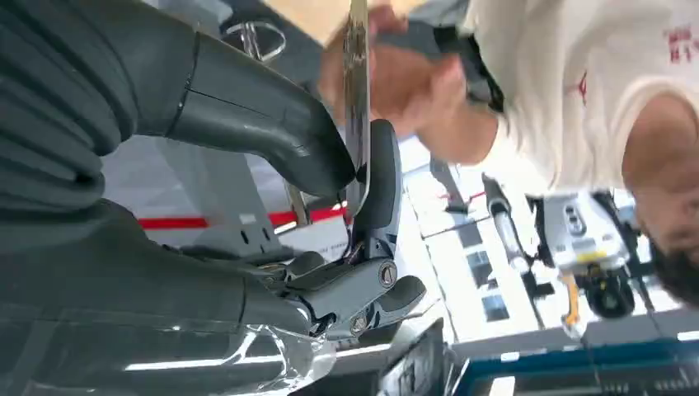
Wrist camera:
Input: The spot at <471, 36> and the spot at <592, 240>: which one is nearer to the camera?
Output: spot at <471, 36>
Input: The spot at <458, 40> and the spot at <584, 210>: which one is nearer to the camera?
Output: spot at <458, 40>
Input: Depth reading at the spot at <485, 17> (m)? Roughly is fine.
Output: 0.80
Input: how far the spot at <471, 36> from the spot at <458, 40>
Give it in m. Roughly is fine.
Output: 0.03
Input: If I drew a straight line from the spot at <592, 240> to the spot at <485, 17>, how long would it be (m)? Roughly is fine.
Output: 1.14
